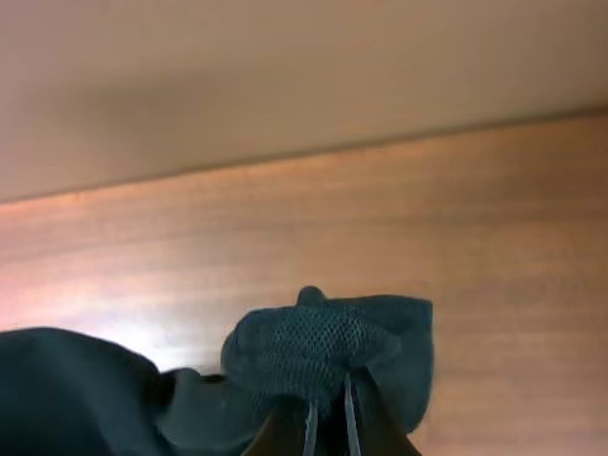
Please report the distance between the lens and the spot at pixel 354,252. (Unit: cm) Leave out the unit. 47
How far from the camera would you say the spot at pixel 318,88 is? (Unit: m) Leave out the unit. 0.43
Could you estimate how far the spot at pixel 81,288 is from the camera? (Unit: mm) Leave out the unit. 541
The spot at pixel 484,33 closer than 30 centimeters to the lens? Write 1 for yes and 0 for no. 0
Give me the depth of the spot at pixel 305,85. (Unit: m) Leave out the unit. 0.43
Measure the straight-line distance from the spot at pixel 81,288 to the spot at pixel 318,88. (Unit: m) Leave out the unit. 0.39
